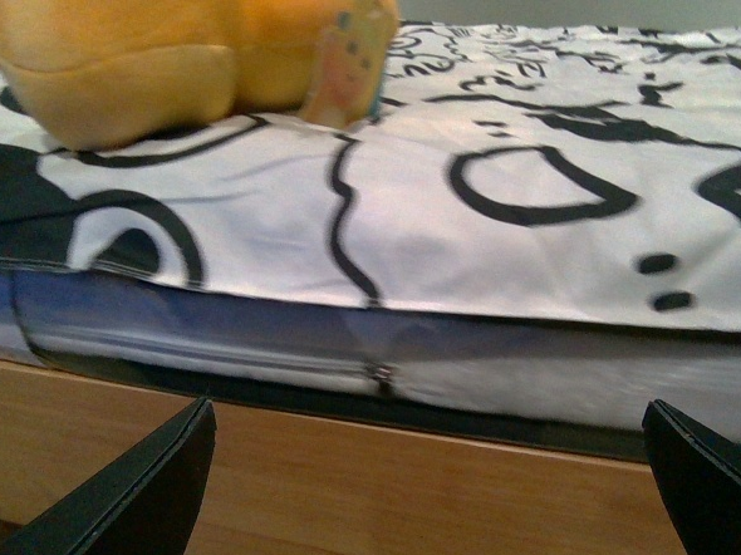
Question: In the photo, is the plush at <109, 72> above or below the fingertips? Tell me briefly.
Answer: The plush at <109, 72> appears above the fingertips in the photo.

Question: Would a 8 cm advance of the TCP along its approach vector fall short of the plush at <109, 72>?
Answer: Yes.

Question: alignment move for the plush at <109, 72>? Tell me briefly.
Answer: 13.5 cm to the left and 4.9 cm up, roughly.

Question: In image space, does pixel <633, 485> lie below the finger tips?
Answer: Yes.

